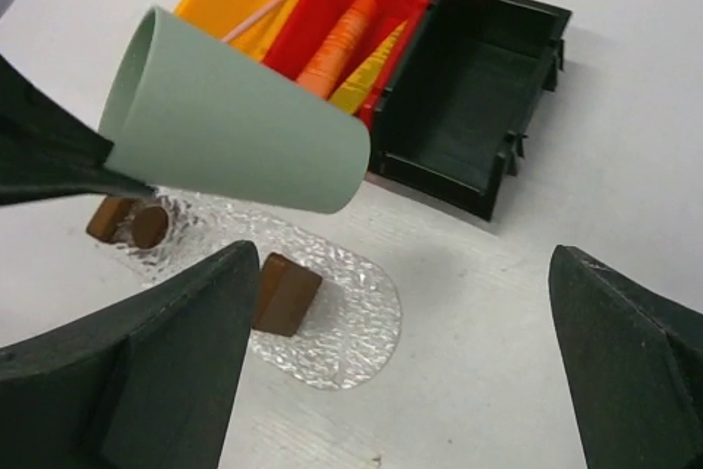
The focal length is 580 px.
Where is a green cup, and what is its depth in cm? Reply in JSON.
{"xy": [199, 119], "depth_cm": 26.4}
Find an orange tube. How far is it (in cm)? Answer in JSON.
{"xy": [322, 69], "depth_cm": 54.4}
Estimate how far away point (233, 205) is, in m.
0.57
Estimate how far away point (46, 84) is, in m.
0.68
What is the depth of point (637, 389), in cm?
9.2
